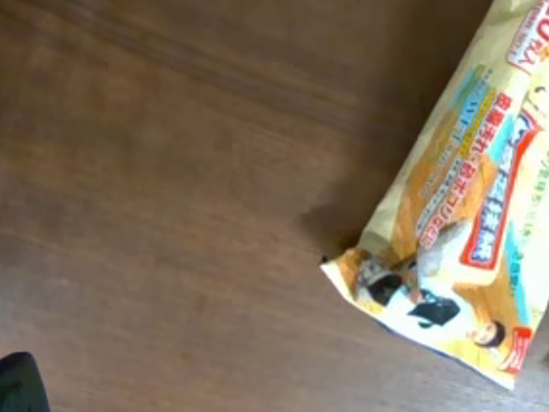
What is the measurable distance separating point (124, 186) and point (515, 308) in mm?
213

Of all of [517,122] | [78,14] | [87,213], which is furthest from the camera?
[87,213]

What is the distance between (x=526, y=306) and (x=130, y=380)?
21.9cm

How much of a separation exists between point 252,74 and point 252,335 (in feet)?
0.465

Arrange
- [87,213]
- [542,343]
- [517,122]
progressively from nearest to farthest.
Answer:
[517,122]
[87,213]
[542,343]

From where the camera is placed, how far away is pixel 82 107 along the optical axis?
0.324 metres

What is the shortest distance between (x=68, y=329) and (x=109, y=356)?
1.00 inches

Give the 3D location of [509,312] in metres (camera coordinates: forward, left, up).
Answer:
(0.318, -0.122, -0.055)

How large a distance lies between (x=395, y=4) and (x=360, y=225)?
0.391 feet

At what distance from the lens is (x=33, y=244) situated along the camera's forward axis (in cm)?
33.9

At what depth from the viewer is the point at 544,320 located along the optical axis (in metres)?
0.361

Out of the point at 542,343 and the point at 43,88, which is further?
the point at 542,343

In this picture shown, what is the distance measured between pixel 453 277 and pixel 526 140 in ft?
0.262

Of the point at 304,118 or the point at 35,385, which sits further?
the point at 304,118

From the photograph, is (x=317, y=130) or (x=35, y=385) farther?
(x=317, y=130)

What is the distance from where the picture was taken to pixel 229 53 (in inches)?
12.61

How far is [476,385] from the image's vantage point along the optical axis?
0.367m

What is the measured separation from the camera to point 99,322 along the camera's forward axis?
13.77 inches

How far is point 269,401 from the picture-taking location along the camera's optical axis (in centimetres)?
36.4

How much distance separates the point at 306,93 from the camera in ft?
1.070

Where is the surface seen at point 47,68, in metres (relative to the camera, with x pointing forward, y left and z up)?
(0.320, 0.110, 0.068)

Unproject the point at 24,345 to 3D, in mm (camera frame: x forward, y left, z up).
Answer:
(350, 128, -71)

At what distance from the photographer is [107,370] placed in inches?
14.00
